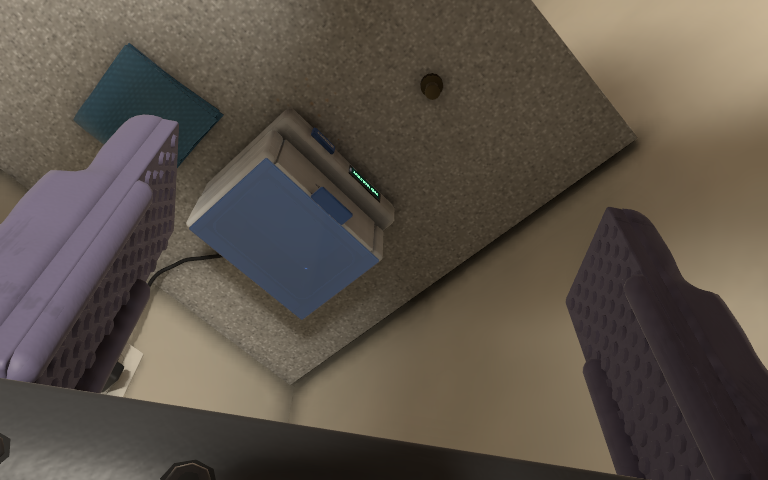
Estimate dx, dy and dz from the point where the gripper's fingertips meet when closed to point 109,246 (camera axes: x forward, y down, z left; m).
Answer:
(-0.051, 0.006, 0.043)

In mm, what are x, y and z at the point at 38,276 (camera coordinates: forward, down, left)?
(92, 5, 47)

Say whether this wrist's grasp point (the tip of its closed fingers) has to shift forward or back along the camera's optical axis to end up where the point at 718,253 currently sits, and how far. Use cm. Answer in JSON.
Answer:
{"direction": "forward", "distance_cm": 46.3}

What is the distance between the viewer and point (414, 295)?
948mm

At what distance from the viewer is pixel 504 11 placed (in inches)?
29.06

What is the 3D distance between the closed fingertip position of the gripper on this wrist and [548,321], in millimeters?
604

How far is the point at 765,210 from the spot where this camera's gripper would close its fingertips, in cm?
57.5

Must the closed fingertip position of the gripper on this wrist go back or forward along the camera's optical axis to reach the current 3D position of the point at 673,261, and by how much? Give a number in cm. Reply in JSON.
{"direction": "back", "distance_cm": 1.9}

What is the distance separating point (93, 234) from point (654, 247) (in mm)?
105

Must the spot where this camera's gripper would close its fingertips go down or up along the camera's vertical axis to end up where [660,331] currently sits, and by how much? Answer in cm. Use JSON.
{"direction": "down", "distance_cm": 2.1}

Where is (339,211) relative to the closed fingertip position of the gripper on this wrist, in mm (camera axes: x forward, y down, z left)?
(593, -27, 50)

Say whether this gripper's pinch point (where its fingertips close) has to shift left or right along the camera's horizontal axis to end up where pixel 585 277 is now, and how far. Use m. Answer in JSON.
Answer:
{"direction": "right", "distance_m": 0.046}

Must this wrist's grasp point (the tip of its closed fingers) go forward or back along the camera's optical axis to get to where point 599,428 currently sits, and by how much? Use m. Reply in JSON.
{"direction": "forward", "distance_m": 0.428}

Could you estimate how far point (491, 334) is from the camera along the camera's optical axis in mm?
780

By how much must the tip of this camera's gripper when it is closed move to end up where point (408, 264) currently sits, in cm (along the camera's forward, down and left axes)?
(76.6, 3.9, -3.3)

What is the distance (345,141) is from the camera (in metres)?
0.824

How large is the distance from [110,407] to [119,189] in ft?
0.195

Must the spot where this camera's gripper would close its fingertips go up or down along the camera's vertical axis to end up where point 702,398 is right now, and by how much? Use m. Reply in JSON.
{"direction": "down", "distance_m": 0.029}

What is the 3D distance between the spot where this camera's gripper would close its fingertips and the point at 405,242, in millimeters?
748

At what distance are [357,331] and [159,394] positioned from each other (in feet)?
0.950
